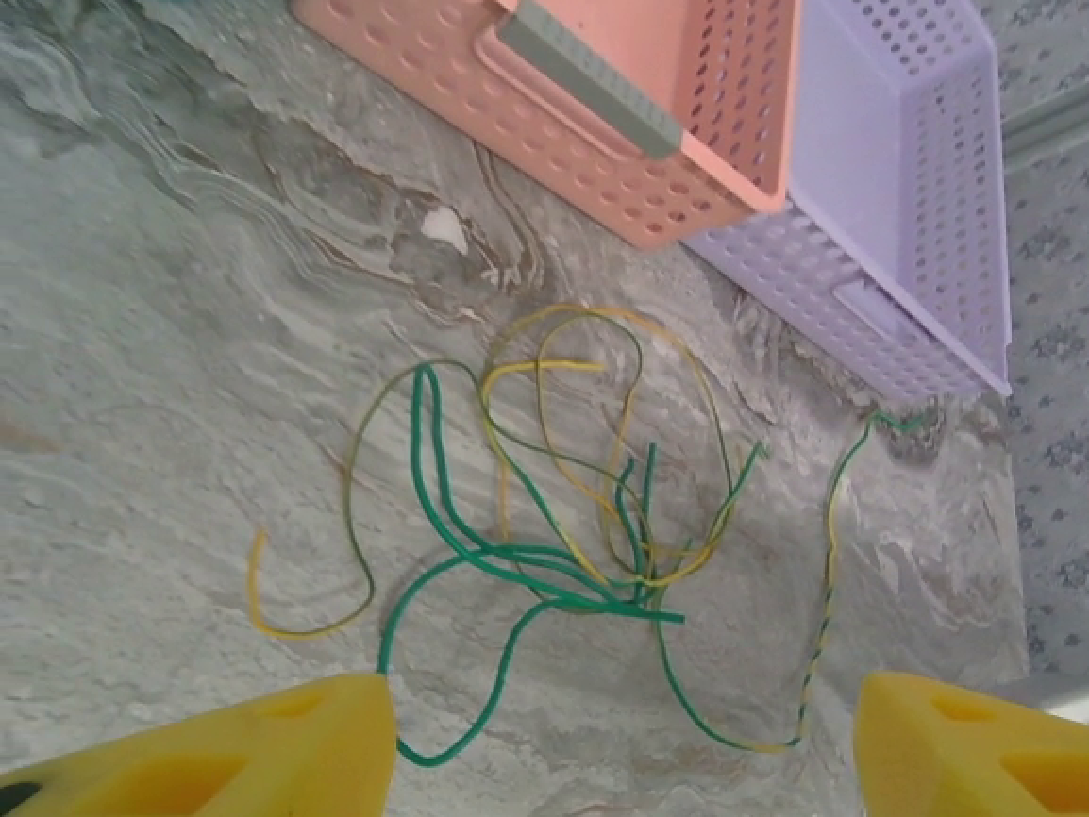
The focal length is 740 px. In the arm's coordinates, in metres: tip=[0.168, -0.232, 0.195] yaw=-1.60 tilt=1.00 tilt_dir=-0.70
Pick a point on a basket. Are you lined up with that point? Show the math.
Basket: pixel (638, 97)
Spot straight below the gripper: (204, 675)
Offset right in the image ≈ 0.097 m
Offset up in the image ≈ 0.207 m
Image right, in the arm's axes = (cos(yaw), sin(yaw)) = (cos(-1.60), sin(-1.60)) = (-0.029, -1.000)
Image up, in the arm's axes = (-sin(yaw), cos(yaw)) = (1.000, -0.029)
Move = offset right · image right + offset up · image up = 0.097 · (-0.029, -1.000) + 0.207 · (1.000, -0.029) = (0.204, -0.103) m
New position = tip + move = (0.168, -0.232) + (0.204, -0.103) = (0.372, -0.335) m
Distance to move = √(0.204² + (-0.103)²) = 0.229 m
Lined up (within 0.02 m)? 0.229 ≥ 0.02, so no
